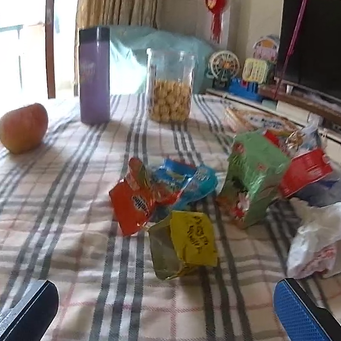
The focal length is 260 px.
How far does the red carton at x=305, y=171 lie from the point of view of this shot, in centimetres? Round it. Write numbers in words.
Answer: twenty-five centimetres
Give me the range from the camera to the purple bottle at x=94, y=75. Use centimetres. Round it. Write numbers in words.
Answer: forty-six centimetres
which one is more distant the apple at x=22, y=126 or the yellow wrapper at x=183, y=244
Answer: the apple
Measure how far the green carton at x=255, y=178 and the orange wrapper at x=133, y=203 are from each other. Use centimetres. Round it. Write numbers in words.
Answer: twelve centimetres
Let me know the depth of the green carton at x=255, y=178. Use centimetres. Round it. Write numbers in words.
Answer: twenty-two centimetres
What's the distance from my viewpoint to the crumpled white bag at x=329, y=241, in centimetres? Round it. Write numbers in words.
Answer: nineteen centimetres
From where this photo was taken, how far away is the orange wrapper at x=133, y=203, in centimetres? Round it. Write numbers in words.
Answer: twenty-five centimetres
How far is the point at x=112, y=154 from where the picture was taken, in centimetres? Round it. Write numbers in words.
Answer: thirty-six centimetres
